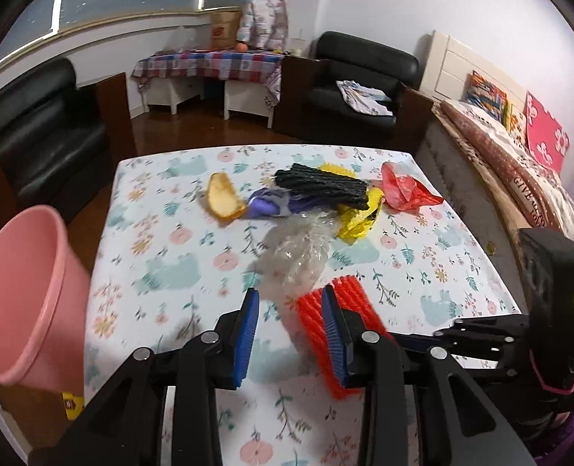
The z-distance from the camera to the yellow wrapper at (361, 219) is 246 mm.
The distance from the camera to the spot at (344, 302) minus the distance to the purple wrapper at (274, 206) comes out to -69 mm.
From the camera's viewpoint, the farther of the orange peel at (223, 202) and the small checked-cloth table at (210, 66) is the small checked-cloth table.
